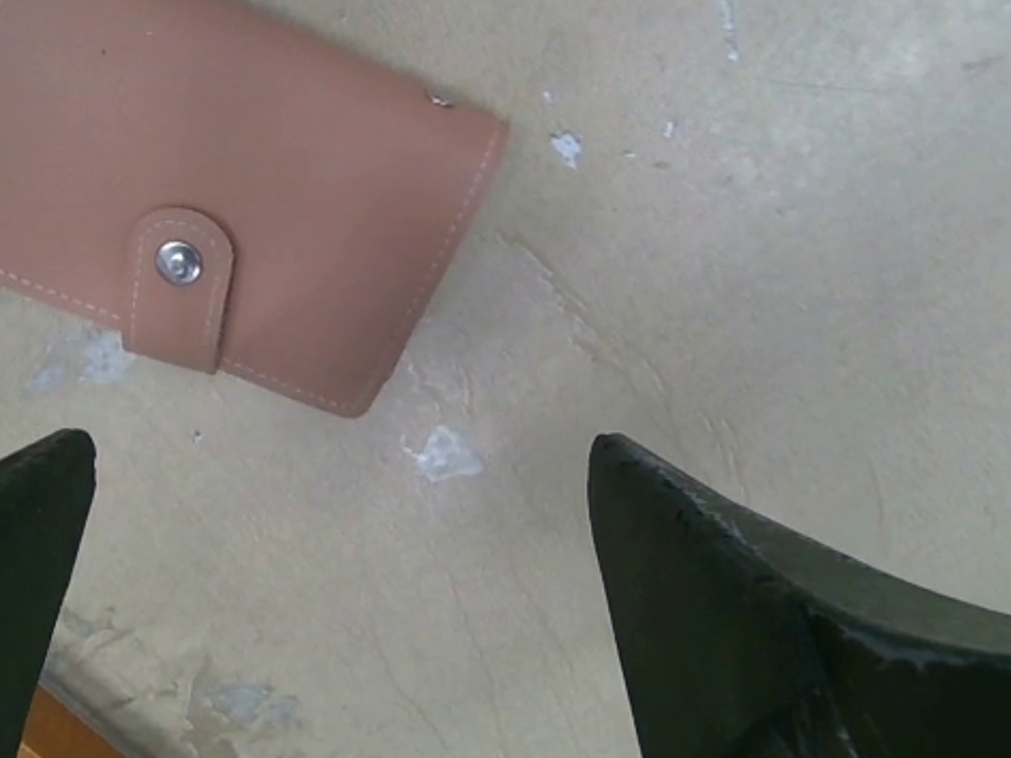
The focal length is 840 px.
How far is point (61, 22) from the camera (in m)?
0.16
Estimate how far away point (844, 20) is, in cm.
17.6
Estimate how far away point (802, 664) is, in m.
0.08
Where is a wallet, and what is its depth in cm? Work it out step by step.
Pixel: (174, 168)
Edges: (124, 338), (267, 15)
Span in the image = sqrt((267 - 124)**2 + (338 - 15)**2) = 353 px
Actual span ~ 7.6 cm
Depth = focal length * actual span / span in the image = 840 * 7.6 / 353 = 18.1 cm
